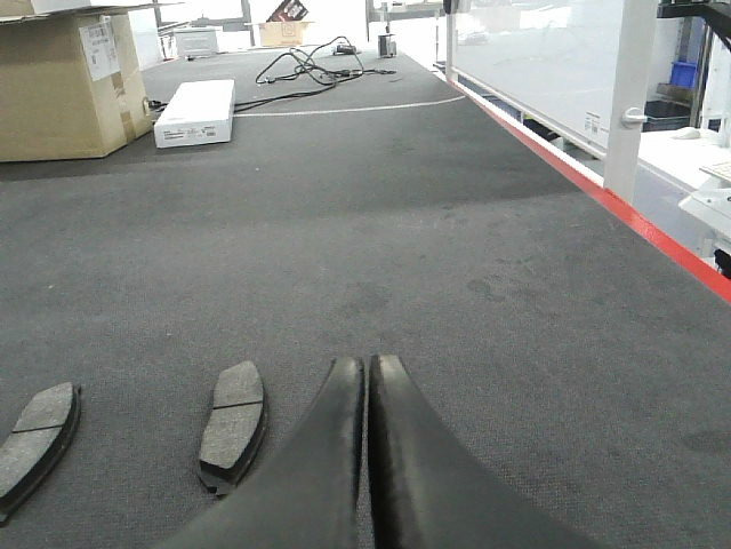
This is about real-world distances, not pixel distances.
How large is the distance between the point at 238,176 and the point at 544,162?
18.87 inches

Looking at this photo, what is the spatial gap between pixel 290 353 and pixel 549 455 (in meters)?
0.204

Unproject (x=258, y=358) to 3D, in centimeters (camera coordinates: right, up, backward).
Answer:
(-8.6, -8.2, -44.2)

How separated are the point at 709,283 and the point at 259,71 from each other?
199.2cm

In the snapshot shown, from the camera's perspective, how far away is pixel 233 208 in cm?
76.3

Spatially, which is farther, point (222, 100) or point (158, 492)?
point (222, 100)

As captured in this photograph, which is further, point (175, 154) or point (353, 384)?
point (175, 154)

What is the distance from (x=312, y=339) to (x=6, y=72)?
87.7 cm

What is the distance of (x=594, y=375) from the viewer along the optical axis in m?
0.398

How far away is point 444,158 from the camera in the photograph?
0.930 metres

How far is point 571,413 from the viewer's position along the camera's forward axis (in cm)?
36.6

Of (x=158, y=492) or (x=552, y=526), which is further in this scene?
(x=158, y=492)

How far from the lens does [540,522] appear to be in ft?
0.201

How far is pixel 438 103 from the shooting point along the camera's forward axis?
1362 millimetres

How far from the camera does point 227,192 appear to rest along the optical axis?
0.832m

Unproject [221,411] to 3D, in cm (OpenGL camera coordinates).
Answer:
(-9.6, -10.2, -36.8)

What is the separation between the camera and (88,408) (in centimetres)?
39.9

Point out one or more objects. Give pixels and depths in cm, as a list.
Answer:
- white panel [537,58]: 103.5 cm
